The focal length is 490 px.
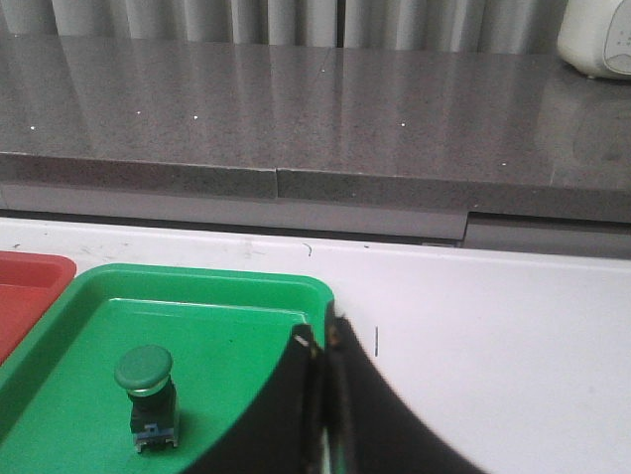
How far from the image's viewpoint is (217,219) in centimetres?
61.8

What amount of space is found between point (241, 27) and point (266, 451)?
1.173 meters

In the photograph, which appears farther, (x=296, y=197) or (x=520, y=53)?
(x=520, y=53)

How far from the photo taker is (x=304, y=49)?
3.346 feet

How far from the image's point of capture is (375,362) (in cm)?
44.6

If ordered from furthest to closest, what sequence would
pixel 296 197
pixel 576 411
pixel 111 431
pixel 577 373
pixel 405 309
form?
pixel 296 197 > pixel 405 309 > pixel 577 373 > pixel 576 411 > pixel 111 431

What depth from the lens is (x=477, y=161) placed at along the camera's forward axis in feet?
1.912

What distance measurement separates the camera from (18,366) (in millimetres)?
397

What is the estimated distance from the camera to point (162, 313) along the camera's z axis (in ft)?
1.610

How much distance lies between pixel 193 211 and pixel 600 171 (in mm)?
483

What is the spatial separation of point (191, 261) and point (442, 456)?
1.734 ft

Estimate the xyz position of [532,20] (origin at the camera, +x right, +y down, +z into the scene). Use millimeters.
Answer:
(467, -466, 1053)

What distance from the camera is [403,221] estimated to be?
0.589 m

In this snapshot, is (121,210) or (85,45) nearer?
(121,210)

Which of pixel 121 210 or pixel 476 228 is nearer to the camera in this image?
pixel 476 228

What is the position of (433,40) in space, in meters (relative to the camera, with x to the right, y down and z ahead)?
(0.268, -0.448, 1.112)

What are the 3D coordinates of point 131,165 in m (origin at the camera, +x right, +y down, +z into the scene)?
(-0.217, -0.084, 0.576)

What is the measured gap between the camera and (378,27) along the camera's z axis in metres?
1.108

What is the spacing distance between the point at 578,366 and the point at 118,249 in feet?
1.651

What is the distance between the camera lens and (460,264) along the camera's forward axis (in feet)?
1.864

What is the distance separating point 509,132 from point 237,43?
2.301 feet

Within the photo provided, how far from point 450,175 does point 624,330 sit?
22.8 cm

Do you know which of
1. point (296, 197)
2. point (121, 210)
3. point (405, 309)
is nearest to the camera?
point (405, 309)
